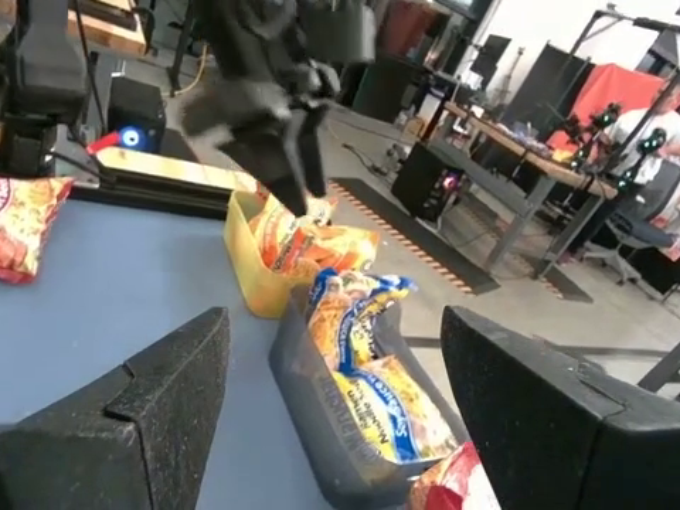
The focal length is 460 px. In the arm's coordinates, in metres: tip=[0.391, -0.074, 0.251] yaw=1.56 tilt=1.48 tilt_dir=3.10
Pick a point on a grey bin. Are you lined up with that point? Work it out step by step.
Grey bin: at (364, 482)
Going straight down, the gripper lands: below the picture
Offset right in the picture ≈ 0.115 m
Offset up in the picture ≈ 0.137 m
Picture right, in the arm's axes = (cos(yaw), sin(yaw)) = (cos(1.56), sin(1.56)) = (0.011, 1.000)
Picture up, in the arm's axes = (-sin(yaw), cos(yaw)) = (-1.000, 0.011)
Move = offset right · picture right + offset up · picture up = 0.115 · (0.011, 1.000) + 0.137 · (-1.000, 0.011) = (-0.136, 0.117) m
Goal = tip + move = (0.391, -0.074) + (-0.136, 0.117) = (0.255, 0.043) m
Length of the move = √((-0.136)² + 0.117²) = 0.179 m
Lined up (within 0.02 m)? 0.179 ≥ 0.02, so no
